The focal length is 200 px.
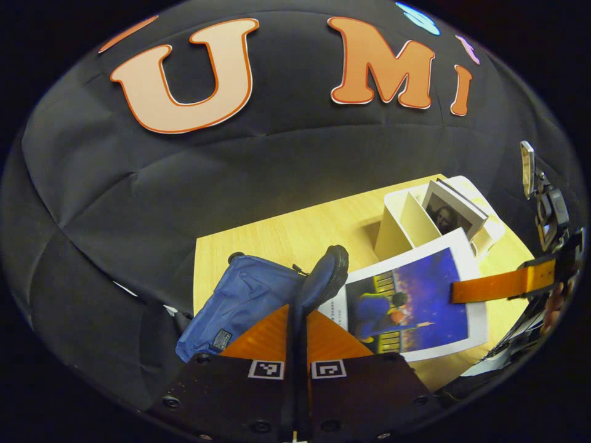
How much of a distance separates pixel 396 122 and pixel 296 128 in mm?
296

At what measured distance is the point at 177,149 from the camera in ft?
1.237

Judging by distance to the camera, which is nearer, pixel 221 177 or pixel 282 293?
pixel 282 293

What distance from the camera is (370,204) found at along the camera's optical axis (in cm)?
63.8

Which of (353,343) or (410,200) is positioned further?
(410,200)

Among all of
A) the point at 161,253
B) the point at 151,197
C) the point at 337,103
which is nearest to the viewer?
the point at 337,103

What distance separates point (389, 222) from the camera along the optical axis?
0.405m

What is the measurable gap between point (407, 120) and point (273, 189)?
47.8 centimetres

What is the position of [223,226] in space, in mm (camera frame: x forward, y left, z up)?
(620, 237, -19)

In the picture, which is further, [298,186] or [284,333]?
[298,186]

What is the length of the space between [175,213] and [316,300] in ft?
1.782

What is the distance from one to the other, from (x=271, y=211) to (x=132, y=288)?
23.13 inches

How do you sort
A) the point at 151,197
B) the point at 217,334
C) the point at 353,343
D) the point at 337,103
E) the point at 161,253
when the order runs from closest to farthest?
1. the point at 353,343
2. the point at 217,334
3. the point at 337,103
4. the point at 151,197
5. the point at 161,253

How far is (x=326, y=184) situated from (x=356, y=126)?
0.733 feet

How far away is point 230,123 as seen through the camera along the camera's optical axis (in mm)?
365

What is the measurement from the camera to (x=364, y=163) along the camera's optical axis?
0.558 meters

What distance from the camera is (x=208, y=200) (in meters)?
0.521

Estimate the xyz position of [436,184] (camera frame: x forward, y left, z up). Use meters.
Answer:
(0.349, -0.314, 0.094)

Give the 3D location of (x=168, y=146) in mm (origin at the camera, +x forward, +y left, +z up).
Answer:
(361, 295, 204)

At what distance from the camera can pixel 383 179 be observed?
63.8 cm

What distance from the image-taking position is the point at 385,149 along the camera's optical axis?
20.63 inches

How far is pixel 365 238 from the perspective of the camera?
54.6 cm

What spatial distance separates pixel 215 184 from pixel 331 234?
1.210ft
